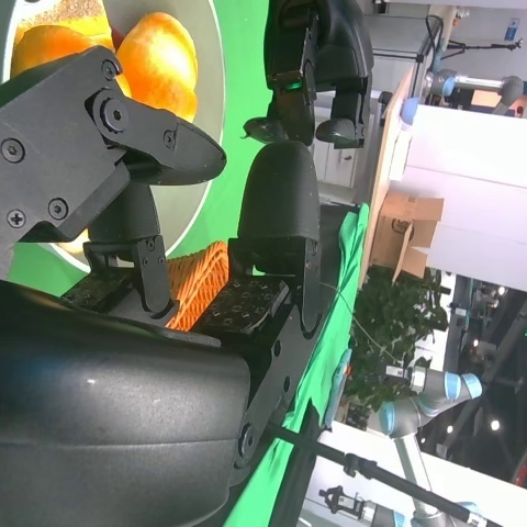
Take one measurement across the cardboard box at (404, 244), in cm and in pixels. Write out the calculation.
Physical size ≈ 42.7 cm
Edges: (399, 273), (413, 197)
Apparent size = √((413 − 399)² + (273 − 197)²) = 77 px
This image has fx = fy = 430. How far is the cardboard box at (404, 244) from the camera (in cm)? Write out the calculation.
Depth = focal length × physical size ÷ apparent size = 430 × 42.7 ÷ 77 = 238.5 cm
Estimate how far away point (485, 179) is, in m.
2.183
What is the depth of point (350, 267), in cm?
126.0
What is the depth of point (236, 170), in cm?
62.1
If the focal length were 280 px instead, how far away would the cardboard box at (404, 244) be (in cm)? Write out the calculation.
Depth = focal length × physical size ÷ apparent size = 280 × 42.7 ÷ 77 = 155.3 cm
